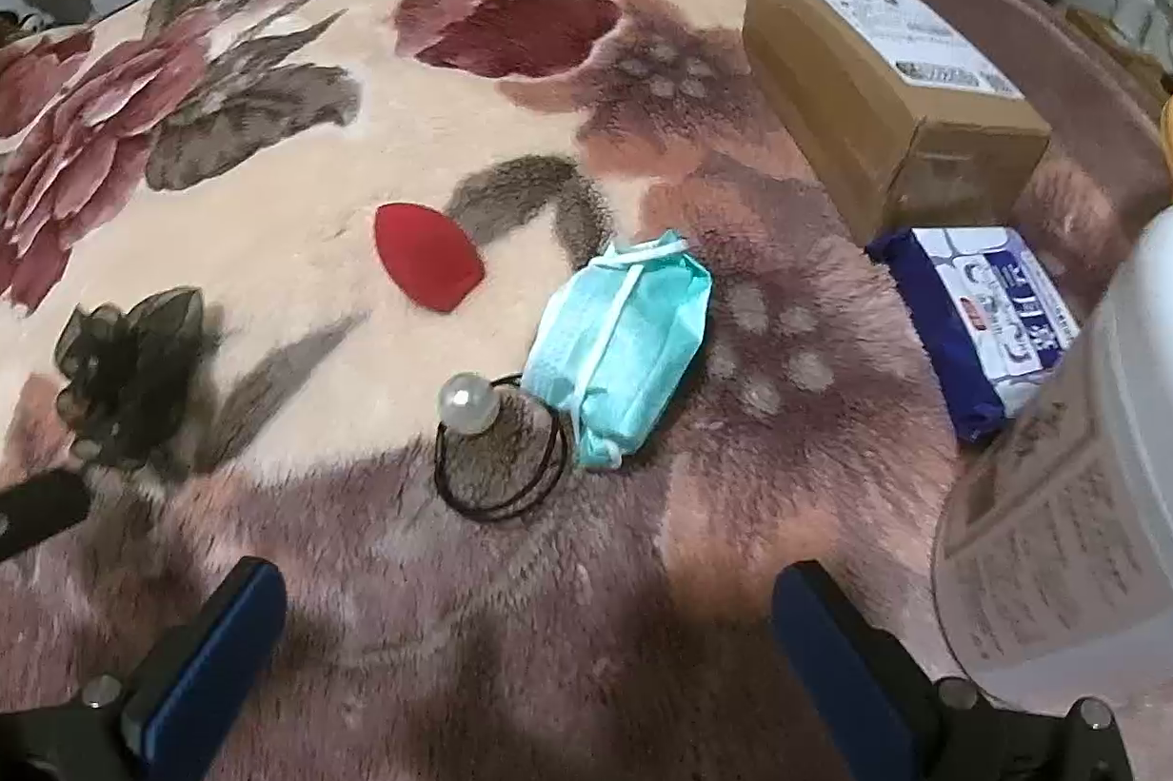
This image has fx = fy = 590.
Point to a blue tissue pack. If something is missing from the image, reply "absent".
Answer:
(x=978, y=318)
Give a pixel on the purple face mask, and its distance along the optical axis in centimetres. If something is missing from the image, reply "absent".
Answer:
absent
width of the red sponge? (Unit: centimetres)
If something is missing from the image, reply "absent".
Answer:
Just about 3.9 centimeters.
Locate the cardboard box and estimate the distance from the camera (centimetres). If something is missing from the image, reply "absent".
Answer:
(x=883, y=80), 17.0 centimeters
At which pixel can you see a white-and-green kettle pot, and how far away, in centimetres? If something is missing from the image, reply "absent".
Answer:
absent
